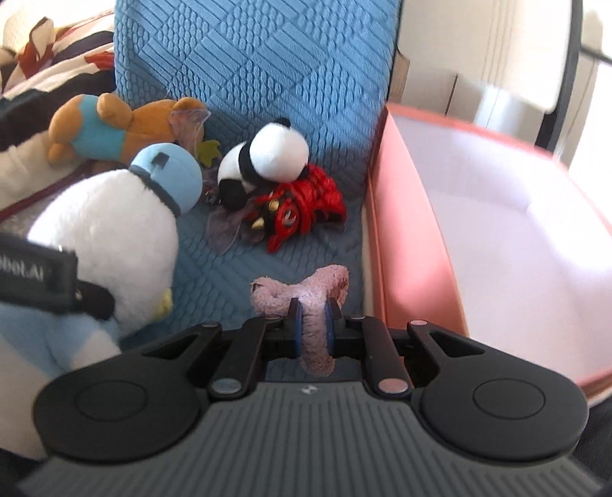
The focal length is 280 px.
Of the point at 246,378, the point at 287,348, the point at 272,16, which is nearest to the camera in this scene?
the point at 246,378

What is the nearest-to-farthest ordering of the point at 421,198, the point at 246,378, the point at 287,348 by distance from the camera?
1. the point at 246,378
2. the point at 287,348
3. the point at 421,198

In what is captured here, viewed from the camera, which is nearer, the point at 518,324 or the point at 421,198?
the point at 421,198

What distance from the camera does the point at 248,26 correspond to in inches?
8.83

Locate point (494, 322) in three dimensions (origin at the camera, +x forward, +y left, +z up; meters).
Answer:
(0.233, -0.182, -0.077)

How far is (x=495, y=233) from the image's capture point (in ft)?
1.054

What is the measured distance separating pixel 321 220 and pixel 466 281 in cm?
16.5

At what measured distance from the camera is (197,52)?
246 mm

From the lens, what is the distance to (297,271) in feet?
0.859

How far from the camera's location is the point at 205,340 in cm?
7.7

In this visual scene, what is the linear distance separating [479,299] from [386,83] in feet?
0.781

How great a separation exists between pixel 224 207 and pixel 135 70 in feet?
0.753

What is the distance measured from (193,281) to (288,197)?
0.117 metres

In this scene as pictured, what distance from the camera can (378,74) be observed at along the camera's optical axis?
0.770ft

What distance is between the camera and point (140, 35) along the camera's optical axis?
0.737 feet

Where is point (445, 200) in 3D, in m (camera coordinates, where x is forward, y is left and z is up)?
(0.353, -0.182, 0.061)

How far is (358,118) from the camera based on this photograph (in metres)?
0.268

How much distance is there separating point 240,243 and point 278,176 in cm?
7.6

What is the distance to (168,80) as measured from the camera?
0.270 metres

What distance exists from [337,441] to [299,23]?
1.020 ft

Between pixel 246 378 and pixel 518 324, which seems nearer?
pixel 246 378

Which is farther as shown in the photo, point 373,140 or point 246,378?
point 373,140

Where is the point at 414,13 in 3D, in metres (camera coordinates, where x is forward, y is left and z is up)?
(0.235, -0.122, 0.276)
